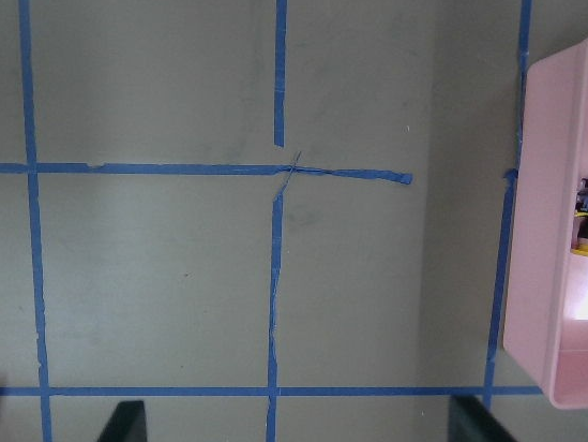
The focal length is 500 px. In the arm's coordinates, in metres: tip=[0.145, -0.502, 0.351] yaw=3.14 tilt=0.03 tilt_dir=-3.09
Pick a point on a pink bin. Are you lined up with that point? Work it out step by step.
Pink bin: at (551, 314)
Where the gripper would land: (260, 247)
Gap right in the image ~ 0.253 m
Gap up in the image ~ -0.056 m
Image right, in the arm's axes = (cos(yaw), sin(yaw)) = (cos(3.14), sin(3.14)) = (-1.000, 0.002)
Image up, in the arm's axes = (-sin(yaw), cos(yaw)) = (-0.002, -1.000)
Move = gap right * image right + gap up * image up = 0.253 * (-1.000, 0.002) + (-0.056) * (-0.002, -1.000) = (-0.253, 0.057) m
Goal = tip + move = (0.145, -0.502) + (-0.253, 0.057) = (-0.108, -0.445) m
Length of the move = sqrt((-0.253)**2 + 0.057**2) = 0.259 m
Lined up (within 0.02 m)? 0.259 >= 0.02, so no
